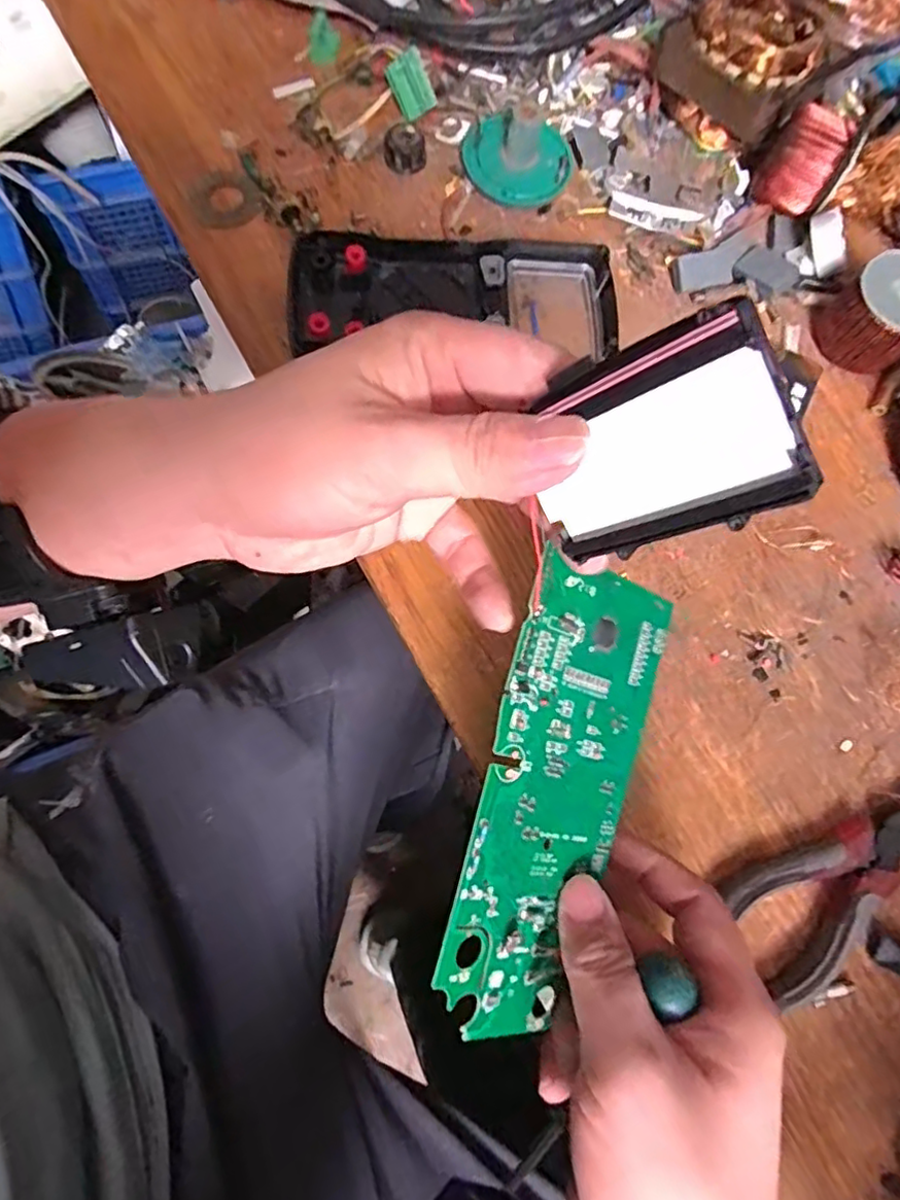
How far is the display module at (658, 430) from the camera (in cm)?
15.9
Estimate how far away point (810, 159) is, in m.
0.365
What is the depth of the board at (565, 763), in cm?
22.5
